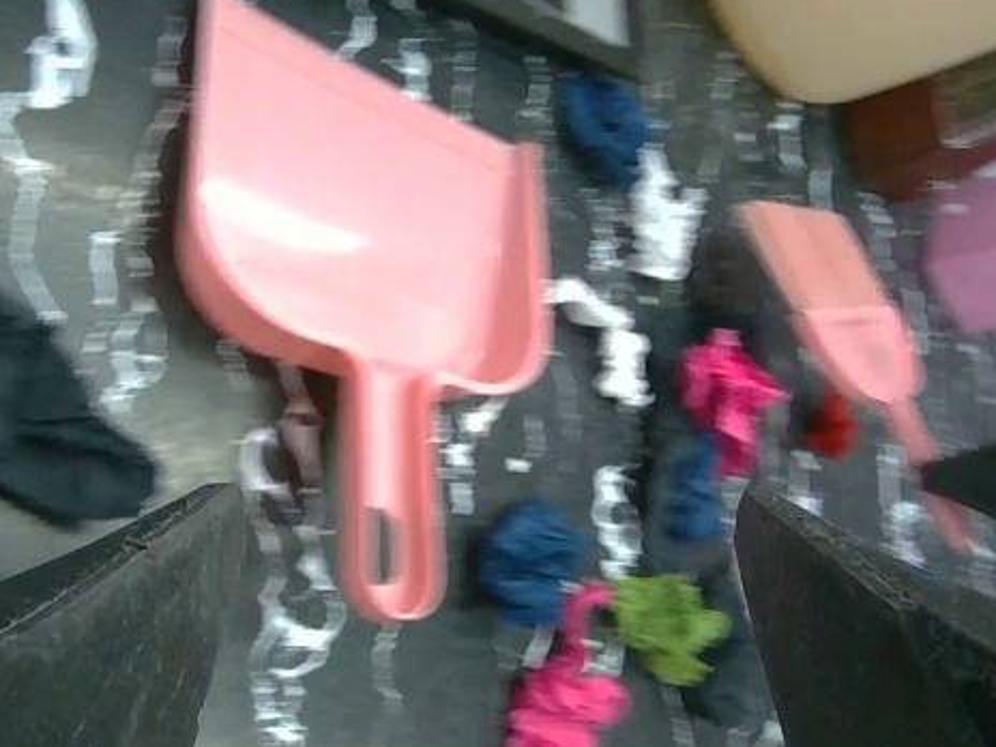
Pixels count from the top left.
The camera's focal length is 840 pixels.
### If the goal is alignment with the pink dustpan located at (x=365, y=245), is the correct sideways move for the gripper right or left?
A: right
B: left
B

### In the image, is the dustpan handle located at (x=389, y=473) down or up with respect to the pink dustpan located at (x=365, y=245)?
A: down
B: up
A

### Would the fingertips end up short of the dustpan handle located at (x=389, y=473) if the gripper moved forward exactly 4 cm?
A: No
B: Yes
B

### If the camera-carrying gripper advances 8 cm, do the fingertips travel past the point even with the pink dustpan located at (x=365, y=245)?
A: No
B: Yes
A

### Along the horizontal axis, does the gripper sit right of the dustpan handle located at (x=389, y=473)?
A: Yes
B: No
A

